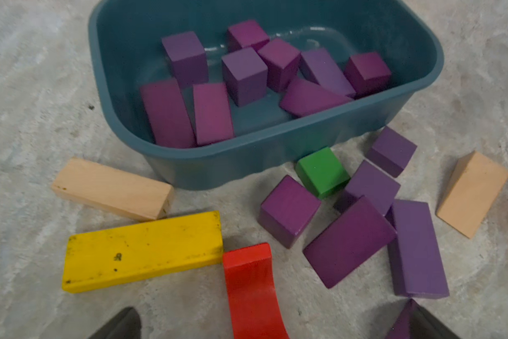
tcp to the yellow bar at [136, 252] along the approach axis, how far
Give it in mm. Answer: 62 mm
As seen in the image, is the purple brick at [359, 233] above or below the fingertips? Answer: above
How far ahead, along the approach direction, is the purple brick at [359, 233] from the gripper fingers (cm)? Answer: 7.0 cm
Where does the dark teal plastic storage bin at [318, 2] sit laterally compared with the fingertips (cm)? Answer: 4.4 cm right
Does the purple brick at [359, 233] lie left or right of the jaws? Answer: right
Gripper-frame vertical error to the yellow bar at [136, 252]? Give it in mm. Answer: 33 mm down
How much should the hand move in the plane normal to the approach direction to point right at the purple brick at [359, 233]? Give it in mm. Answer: 51 mm right; 27 mm down
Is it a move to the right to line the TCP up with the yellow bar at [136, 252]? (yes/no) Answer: no
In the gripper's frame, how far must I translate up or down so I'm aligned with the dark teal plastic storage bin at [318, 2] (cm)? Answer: 9.3 cm up
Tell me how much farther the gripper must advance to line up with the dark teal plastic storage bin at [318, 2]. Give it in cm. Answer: 26.1 cm
